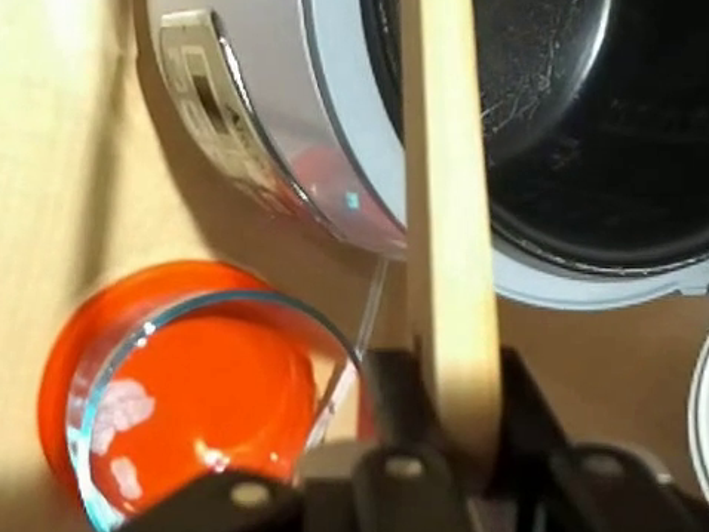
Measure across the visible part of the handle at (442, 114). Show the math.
Real size ≈ 1.2 cm
Edge pixels: (404, 118), (480, 112)
Size in pixels = √((480 - 404)² + (118 - 112)²) = 76 px
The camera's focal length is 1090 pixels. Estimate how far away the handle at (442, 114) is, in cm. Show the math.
Depth = focal length · real size / size in pixels = 1090 · 1.2 / 76 = 17.2 cm
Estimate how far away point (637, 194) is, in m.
0.476
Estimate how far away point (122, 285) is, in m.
0.579
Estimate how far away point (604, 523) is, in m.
0.114
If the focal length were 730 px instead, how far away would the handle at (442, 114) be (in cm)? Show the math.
Depth = focal length · real size / size in pixels = 730 · 1.2 / 76 = 11.5 cm
